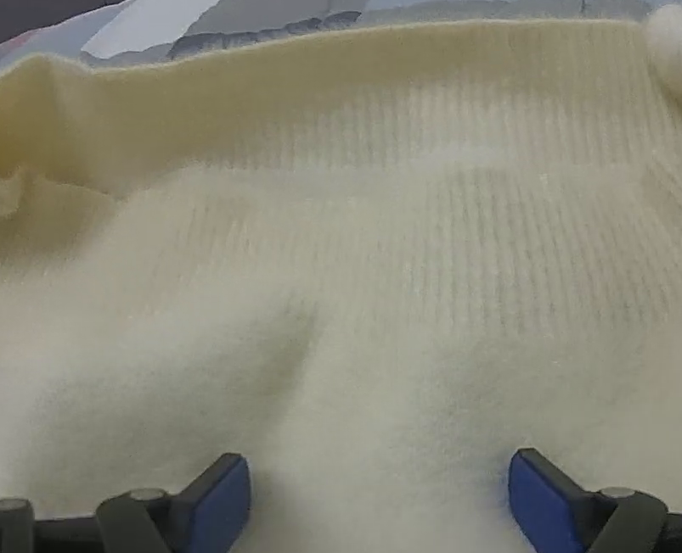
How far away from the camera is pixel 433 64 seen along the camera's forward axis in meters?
0.212

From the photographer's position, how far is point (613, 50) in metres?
0.193

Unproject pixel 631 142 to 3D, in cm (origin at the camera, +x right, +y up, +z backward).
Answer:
(9.6, 4.7, -19.4)

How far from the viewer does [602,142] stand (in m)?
0.198

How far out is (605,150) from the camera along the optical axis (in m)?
0.197

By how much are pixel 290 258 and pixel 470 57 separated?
9.3cm

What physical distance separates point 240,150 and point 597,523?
7.29 inches

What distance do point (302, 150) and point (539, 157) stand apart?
3.32 inches

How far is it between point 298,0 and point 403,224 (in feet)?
1.090

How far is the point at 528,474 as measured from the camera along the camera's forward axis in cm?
11.4

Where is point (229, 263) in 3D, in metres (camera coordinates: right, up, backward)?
(-0.036, 0.005, -0.204)

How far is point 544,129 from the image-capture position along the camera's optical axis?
20.5cm

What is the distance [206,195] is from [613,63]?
0.499ft

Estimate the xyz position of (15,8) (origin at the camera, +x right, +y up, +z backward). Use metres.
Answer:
(-0.887, 0.744, -1.454)

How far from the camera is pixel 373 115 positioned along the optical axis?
0.728 ft

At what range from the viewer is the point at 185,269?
20.7 centimetres

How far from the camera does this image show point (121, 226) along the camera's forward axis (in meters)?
0.230

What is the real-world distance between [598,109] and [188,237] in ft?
0.484
